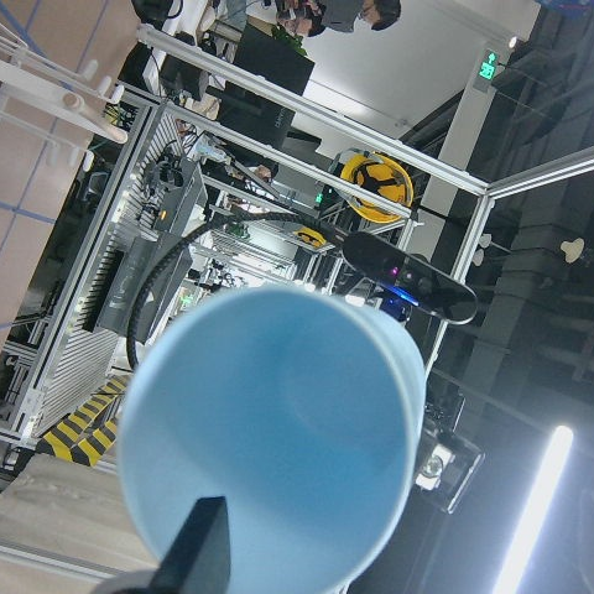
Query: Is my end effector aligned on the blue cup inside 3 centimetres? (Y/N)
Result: N
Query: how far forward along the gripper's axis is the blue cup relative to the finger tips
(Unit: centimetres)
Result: 5.0
